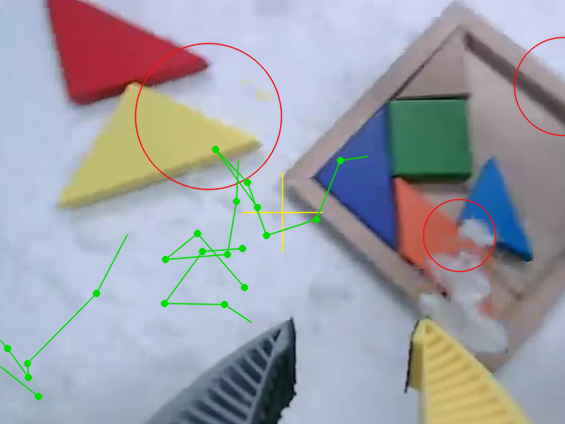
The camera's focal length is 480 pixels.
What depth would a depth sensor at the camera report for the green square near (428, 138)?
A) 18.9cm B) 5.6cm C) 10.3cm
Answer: A
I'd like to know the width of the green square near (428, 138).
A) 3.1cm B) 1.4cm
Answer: A
